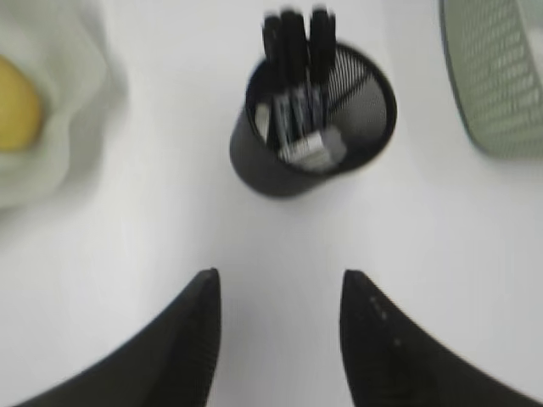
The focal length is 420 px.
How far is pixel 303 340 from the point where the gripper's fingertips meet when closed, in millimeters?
185

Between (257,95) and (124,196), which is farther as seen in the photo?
(124,196)

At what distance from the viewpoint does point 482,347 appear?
314 millimetres

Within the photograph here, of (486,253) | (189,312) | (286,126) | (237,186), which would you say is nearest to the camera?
(189,312)

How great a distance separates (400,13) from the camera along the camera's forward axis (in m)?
0.35

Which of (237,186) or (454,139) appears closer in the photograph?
(237,186)

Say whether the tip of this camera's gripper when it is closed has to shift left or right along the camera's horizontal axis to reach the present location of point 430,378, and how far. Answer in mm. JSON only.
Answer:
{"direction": "right", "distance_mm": 23}

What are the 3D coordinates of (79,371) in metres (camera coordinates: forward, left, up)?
(0.261, 0.119, -0.114)

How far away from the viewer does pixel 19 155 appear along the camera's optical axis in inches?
10.32

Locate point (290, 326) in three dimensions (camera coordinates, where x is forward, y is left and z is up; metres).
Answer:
(0.290, -0.013, -0.096)

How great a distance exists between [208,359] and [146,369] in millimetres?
34

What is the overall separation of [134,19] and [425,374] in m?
0.31

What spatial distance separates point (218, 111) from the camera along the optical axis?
30.5 cm

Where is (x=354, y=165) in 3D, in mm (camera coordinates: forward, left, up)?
(213, -42, 12)

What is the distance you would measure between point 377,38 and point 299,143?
0.15 meters

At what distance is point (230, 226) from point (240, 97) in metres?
0.10

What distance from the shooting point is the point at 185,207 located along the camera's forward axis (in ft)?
0.95

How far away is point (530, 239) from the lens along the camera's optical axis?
336 millimetres

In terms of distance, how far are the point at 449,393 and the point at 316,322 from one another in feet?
0.78

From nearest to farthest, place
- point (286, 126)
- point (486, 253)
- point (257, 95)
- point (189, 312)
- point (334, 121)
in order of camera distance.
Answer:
point (189, 312) < point (257, 95) < point (286, 126) < point (334, 121) < point (486, 253)

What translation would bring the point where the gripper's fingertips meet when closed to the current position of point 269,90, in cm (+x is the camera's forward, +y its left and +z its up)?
(10.9, 0.4, 8.9)

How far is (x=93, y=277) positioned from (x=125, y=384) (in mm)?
225

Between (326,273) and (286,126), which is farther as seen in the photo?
(326,273)

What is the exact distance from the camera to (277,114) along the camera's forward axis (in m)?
0.24

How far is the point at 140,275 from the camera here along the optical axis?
0.28 meters

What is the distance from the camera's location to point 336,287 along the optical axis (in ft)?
0.98

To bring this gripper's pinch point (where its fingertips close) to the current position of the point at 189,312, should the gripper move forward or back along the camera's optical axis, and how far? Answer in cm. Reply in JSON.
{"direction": "back", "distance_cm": 2.8}
